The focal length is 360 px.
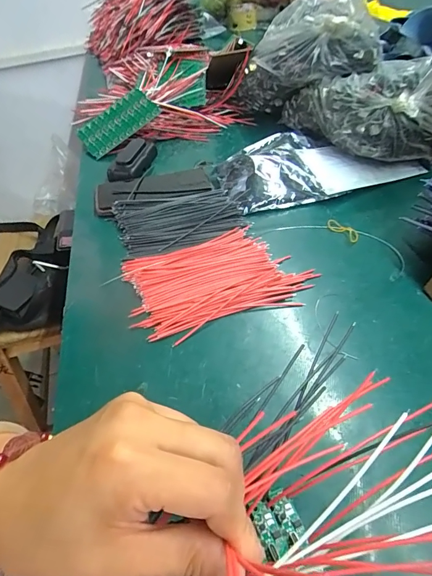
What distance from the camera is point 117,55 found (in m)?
0.894

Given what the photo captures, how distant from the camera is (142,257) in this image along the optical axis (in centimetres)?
42.3

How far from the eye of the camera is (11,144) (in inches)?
54.43

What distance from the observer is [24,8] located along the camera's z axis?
3.735 ft

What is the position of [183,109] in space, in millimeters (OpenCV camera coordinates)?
(-57, -317, 644)

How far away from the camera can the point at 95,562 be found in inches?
5.65

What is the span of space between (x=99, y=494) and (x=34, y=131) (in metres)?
1.536

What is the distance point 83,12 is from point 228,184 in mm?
999

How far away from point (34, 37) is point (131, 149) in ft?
3.120

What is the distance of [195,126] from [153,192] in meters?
0.209

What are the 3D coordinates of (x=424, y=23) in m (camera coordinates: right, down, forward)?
(0.344, -0.435, 0.597)

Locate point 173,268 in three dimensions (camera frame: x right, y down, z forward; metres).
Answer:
(-0.047, -0.022, 0.403)

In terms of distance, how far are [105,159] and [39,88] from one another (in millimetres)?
931

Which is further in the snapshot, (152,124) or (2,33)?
(2,33)

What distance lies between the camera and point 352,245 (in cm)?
42.7

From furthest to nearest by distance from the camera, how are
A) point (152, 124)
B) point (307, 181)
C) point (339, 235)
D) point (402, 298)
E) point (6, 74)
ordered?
1. point (6, 74)
2. point (152, 124)
3. point (307, 181)
4. point (339, 235)
5. point (402, 298)

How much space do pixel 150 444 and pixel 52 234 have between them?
763mm

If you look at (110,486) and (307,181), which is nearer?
(110,486)

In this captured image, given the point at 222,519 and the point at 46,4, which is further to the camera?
the point at 46,4

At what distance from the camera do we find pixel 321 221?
0.463m

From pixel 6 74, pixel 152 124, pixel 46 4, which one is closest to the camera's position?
pixel 152 124

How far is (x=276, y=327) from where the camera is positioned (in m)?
0.353

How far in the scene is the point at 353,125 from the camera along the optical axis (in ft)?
1.546
